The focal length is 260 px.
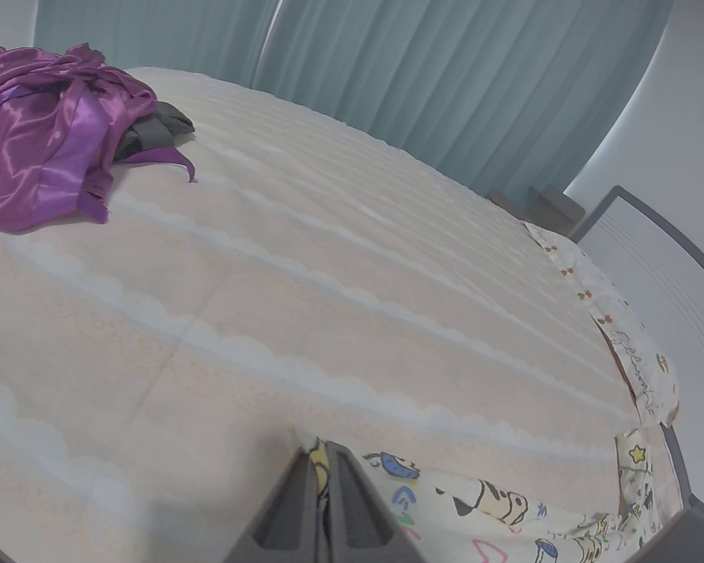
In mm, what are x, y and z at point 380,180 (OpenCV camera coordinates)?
(50, -173, 445)

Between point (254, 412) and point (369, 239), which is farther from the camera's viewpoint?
point (369, 239)

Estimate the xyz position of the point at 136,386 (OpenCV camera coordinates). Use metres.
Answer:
(-0.087, 0.041, 0.080)

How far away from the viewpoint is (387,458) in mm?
105

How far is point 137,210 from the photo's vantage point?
0.491 feet

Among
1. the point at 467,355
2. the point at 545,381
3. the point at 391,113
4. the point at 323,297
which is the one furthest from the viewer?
the point at 391,113

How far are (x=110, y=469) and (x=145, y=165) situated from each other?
0.251 meters

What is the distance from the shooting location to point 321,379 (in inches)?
4.89

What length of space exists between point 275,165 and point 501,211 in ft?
3.121

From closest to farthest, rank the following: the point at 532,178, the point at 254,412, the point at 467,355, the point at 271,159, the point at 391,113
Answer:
the point at 254,412
the point at 467,355
the point at 271,159
the point at 391,113
the point at 532,178

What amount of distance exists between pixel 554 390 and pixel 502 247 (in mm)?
366

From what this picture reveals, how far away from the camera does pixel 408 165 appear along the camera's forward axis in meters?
0.725

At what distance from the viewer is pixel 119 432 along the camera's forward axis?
0.065m

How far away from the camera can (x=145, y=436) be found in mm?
69

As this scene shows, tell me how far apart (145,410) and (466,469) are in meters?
0.162

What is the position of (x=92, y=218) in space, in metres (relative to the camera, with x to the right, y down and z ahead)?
(-0.171, -0.048, 0.126)

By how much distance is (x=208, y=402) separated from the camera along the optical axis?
91mm

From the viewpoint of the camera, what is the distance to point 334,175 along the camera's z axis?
36.0cm

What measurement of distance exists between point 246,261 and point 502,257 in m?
0.466

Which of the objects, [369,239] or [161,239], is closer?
[161,239]

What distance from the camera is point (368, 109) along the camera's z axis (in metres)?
1.095

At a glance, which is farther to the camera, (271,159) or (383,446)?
(271,159)

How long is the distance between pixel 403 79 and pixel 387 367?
1.289 metres
